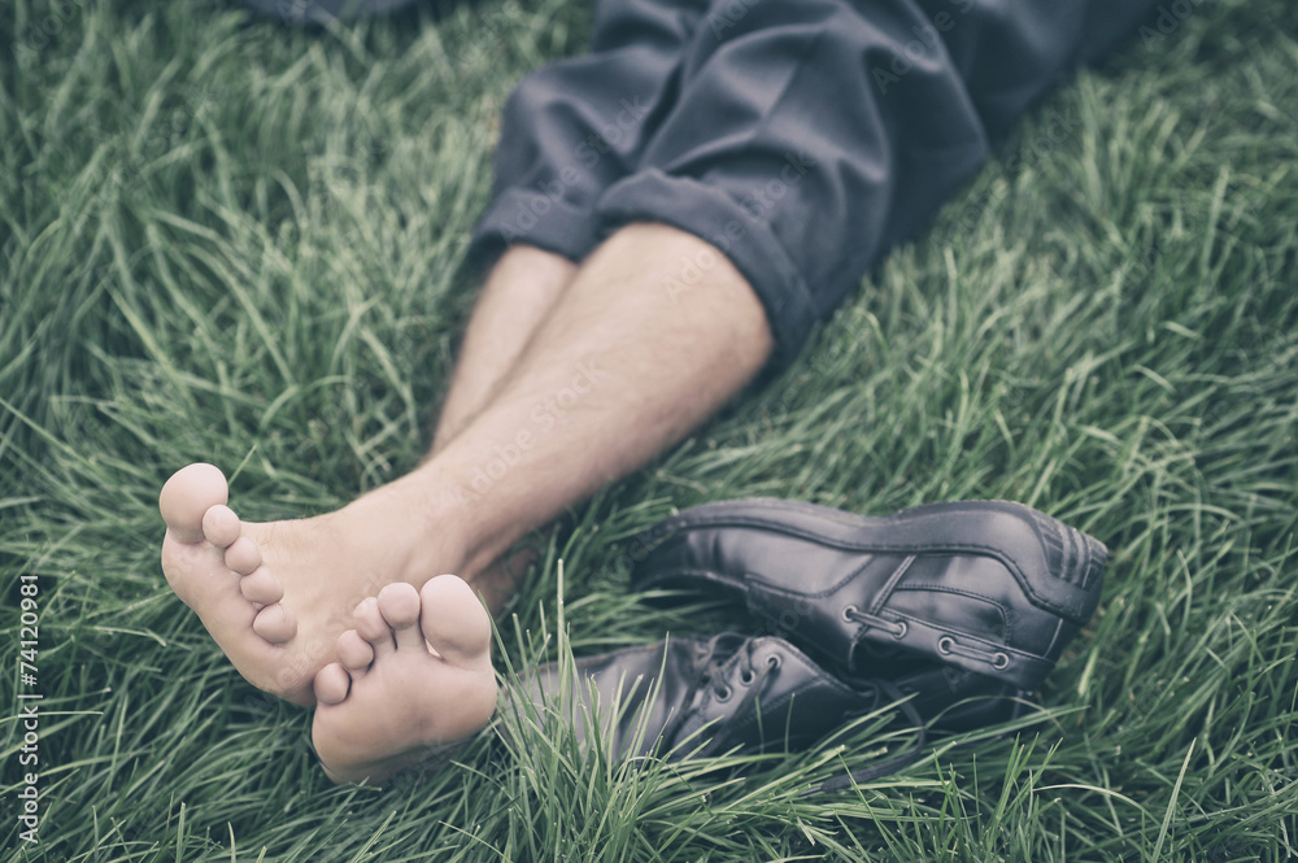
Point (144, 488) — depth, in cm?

70.5 cm

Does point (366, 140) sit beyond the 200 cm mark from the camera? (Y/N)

N

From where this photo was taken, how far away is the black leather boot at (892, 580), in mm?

656 mm

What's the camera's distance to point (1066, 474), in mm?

712 mm

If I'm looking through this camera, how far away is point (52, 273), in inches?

29.3 in

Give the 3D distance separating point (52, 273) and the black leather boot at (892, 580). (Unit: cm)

61.1 cm

